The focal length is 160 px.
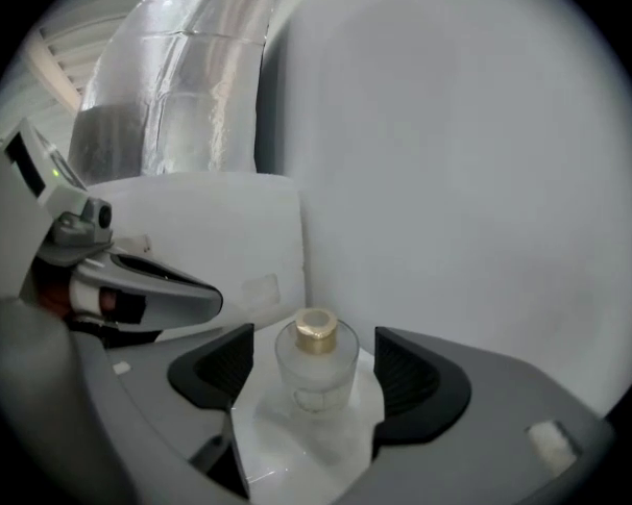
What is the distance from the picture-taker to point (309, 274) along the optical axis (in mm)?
279

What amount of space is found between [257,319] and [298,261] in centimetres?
11.7

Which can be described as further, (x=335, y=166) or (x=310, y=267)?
(x=310, y=267)

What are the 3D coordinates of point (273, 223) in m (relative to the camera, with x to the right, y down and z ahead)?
(-0.064, -0.044, 0.232)

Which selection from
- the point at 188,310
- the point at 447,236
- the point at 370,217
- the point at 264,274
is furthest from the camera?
the point at 264,274

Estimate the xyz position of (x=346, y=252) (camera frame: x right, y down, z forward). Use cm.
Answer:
(4.1, 0.0, 20.6)

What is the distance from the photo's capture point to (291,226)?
250 mm

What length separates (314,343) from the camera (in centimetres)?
9.6

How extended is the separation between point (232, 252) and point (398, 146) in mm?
235

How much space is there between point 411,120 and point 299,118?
0.685ft

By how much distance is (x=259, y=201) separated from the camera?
0.703 feet

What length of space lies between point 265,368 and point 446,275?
0.205 m

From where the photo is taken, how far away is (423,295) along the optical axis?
0.437 feet

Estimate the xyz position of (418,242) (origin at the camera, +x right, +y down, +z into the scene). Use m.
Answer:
(0.096, -0.010, 0.132)

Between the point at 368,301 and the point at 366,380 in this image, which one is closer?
the point at 366,380

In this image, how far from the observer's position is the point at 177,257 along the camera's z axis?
6.26 inches

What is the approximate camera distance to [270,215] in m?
0.227

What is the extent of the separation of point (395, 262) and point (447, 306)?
6.6 centimetres

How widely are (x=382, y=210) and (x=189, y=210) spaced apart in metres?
0.228

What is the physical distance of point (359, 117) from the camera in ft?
0.494

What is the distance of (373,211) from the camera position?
0.165 meters

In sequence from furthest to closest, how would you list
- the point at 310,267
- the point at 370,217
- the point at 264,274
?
the point at 310,267 > the point at 264,274 > the point at 370,217

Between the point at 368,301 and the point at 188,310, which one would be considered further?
the point at 368,301
